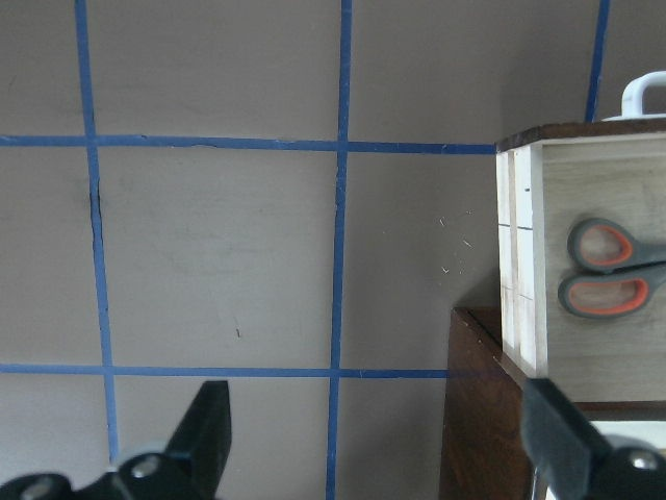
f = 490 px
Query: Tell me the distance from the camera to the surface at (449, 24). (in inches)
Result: around 17 inches
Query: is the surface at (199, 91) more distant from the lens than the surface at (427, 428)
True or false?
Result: false
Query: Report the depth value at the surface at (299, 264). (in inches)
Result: around 19 inches
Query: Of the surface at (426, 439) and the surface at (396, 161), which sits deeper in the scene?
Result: the surface at (426, 439)
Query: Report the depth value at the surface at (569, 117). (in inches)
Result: around 18 inches
